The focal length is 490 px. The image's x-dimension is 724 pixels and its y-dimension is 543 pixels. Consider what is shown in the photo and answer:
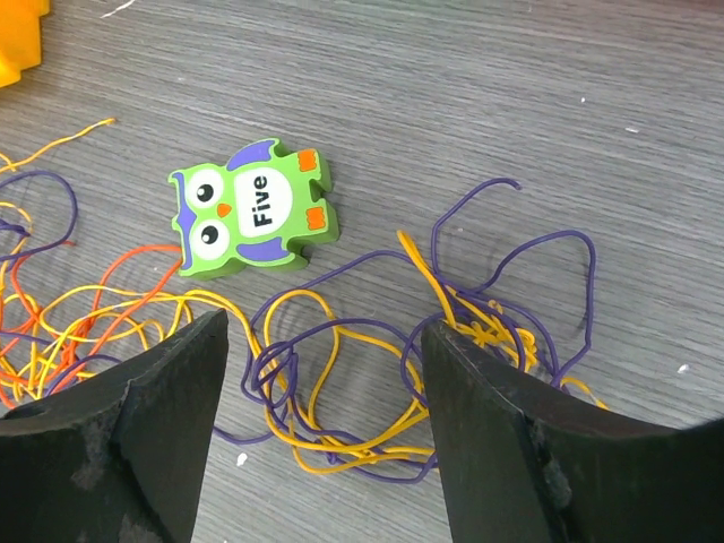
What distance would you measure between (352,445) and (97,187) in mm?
178

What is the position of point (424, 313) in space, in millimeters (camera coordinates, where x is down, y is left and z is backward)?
(17, -25, -200)

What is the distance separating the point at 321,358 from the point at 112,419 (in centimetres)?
13.6

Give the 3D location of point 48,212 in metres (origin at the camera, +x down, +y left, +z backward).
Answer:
(-0.031, 0.164, -0.245)

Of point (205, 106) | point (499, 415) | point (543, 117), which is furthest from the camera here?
point (205, 106)

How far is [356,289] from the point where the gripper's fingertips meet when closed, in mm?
59

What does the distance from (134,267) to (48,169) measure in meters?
0.08

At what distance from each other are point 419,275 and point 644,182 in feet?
0.30

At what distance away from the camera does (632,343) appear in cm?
18.4

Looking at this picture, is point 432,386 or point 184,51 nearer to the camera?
point 432,386

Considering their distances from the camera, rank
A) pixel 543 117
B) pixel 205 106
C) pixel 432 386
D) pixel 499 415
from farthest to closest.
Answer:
pixel 205 106
pixel 543 117
pixel 432 386
pixel 499 415

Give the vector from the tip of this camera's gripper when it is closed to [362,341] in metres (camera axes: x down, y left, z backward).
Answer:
(0.011, -0.012, -0.054)

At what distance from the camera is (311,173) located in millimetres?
199

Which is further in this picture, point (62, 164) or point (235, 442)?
point (62, 164)

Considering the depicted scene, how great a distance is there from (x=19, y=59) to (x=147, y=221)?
111 millimetres

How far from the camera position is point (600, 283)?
0.620 ft

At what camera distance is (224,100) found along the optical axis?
233 millimetres

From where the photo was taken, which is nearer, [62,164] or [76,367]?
[76,367]

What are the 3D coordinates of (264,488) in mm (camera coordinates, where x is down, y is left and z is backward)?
(91, 41, -202)

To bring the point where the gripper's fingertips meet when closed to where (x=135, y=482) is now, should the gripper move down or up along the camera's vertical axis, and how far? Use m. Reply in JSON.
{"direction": "down", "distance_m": 0.018}

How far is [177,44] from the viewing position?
0.24 metres

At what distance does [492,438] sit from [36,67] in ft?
1.00

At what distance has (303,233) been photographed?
19.5 cm

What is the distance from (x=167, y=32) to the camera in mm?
245

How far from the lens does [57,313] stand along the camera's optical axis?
0.23 metres

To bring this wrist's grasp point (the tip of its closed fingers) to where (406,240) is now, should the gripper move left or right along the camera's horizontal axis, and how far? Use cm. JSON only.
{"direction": "right", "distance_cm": 3.0}

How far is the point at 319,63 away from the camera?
225 mm
